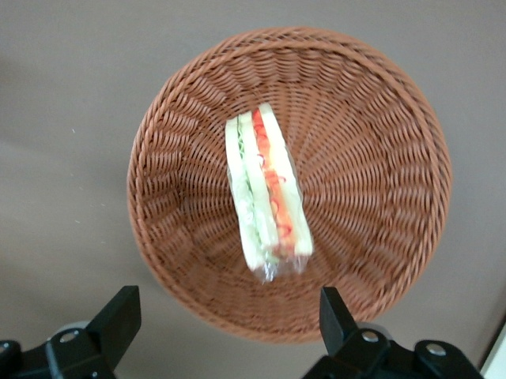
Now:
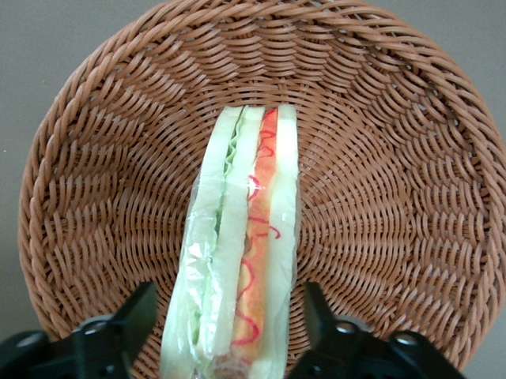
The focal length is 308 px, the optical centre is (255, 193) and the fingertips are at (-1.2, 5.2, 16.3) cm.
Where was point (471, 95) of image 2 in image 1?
[391, 67]
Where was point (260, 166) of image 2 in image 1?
[261, 146]
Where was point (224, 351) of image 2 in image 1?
[276, 242]
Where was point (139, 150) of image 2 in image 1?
[184, 169]
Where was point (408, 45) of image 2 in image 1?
[346, 46]
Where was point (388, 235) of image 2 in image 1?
[366, 160]
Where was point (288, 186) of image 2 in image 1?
[281, 151]
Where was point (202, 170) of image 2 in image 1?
[229, 163]
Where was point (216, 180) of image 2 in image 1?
[239, 165]
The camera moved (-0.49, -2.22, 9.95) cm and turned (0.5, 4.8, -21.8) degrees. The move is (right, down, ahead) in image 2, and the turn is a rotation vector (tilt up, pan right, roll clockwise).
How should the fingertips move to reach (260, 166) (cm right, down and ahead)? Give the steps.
Same point in image 1: (261, 146)
Lens distortion: small
Without the rotation = (261, 146) rotated by (-0.5, -4.8, 21.8) degrees = (252, 149)
Shift in y = 149 − 166 = -17 px
Pixels from centre = 149 − 193 = -44 px
Depth = (focal length × move down − pixels from centre × move ahead) ÷ shift = (308 × (-2.22) − (-44) × 9.95) ÷ (-17) = (-683.76 − (-437.8)) ÷ (-17) = -245.96 ÷ (-17) = 14.5 cm
Right of the camera = (x − centre x) × depth ÷ focal length = (260 − 255) × 14.5 ÷ 308 = 0.2 cm
Down from the camera = (y − centre y) × depth ÷ focal length = (166 − 193) × 14.5 ÷ 308 = -1.3 cm
Offset = (right, down, depth) − fingertips = (0.2, -1.3, 14.5) − (-1.2, 5.2, 16.3) = (1.4, -6.5, -1.8) cm
Between the fingers? no
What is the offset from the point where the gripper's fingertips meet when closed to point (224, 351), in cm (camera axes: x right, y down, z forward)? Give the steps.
Same point in image 1: (276, 242)
Lens distortion: small
Without the rotation = (276, 242) rotated by (-0.5, -4.8, 21.8) degrees = (231, 244)
Shift in y = 244 − 351 = -107 px
Pixels from centre = 244 − 193 = 51 px
Depth = (focal length × move down − pixels from centre × move ahead) ÷ shift = (308 × (-2.22) − 51 × 9.95) ÷ (-107) = (-683.76 − 507.45) ÷ (-107) = -1191.21 ÷ (-107) = 11.1 cm
Right of the camera = (x − centre x) × depth ÷ focal length = (224 − 255) × 11.1 ÷ 308 = -1.1 cm
Down from the camera = (y − centre y) × depth ÷ focal length = (351 − 193) × 11.1 ÷ 308 = 5.7 cm
Offset = (right, down, depth) − fingertips = (-1.1, 5.7, 11.1) − (-1.2, 5.2, 16.3) = (0.1, 0.5, -5.2) cm
Between the fingers? no
